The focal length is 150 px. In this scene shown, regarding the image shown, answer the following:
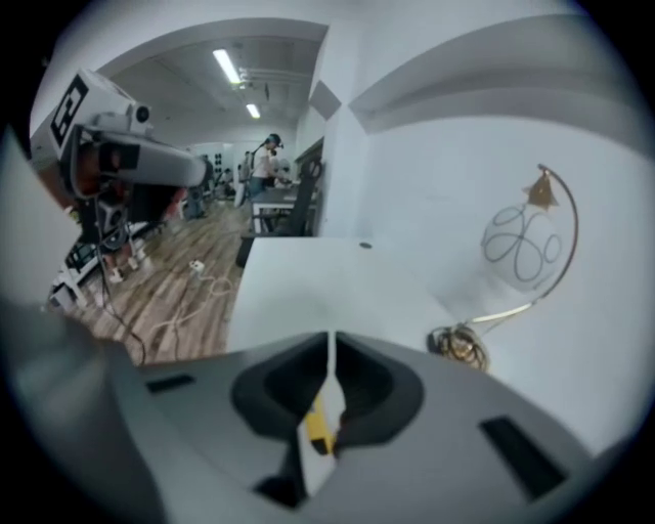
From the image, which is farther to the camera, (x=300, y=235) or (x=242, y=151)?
(x=242, y=151)

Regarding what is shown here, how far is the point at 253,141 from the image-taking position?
5100mm

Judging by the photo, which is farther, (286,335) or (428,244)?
(428,244)

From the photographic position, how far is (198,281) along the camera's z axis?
138.2 centimetres

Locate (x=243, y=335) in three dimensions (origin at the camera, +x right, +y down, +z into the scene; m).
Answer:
(-0.188, 0.162, 0.279)

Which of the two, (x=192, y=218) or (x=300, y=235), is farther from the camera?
(x=192, y=218)

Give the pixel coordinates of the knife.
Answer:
(318,421)

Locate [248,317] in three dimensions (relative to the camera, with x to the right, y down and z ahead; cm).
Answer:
(-19.5, 13.8, 31.9)

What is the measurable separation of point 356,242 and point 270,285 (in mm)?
511

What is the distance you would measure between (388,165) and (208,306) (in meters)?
1.756

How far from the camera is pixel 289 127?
16.711 ft

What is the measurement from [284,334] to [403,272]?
498 mm

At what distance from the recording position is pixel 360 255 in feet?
2.207

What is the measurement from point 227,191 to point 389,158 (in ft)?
21.054

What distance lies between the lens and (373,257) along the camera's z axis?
67.2 centimetres

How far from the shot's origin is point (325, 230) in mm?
1126

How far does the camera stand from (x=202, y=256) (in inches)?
71.39

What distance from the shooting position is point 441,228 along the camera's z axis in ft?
1.473
